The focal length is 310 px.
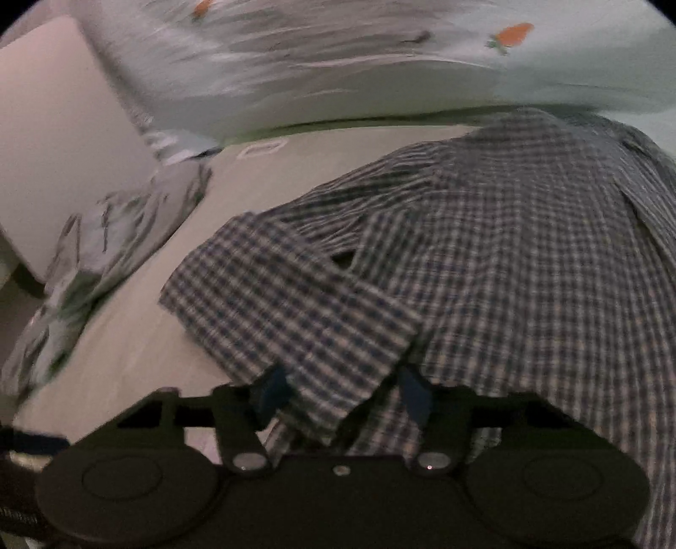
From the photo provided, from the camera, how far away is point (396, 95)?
39.7 centimetres

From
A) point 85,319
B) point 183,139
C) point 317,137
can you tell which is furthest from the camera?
point 183,139

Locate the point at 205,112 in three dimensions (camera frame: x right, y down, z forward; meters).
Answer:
(-0.267, -0.346, 0.500)

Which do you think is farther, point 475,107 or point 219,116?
point 219,116

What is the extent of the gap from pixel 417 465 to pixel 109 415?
0.254 metres

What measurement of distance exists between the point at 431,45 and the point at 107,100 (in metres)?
0.659

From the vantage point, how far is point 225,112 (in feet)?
1.619

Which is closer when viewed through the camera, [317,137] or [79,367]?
[79,367]

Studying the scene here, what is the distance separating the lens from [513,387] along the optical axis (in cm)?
13.6

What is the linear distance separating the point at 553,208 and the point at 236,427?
26.4 cm

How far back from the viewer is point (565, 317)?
14.9 cm

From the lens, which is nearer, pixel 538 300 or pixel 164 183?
pixel 538 300

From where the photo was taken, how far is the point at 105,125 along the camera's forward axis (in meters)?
0.464

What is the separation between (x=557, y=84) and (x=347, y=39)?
30.5 cm

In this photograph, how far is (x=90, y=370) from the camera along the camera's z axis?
231 millimetres

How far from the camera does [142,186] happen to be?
51.0cm

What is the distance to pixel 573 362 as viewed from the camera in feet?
0.428

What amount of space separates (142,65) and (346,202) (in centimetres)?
57.7

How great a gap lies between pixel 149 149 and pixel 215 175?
290 millimetres

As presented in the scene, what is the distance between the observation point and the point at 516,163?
10.70 inches

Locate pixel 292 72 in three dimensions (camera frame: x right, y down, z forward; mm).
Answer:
(-80, -343, 404)

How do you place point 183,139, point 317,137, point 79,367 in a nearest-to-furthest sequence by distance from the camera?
point 79,367, point 317,137, point 183,139

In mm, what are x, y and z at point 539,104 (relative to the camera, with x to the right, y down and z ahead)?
(282, -268, 330)
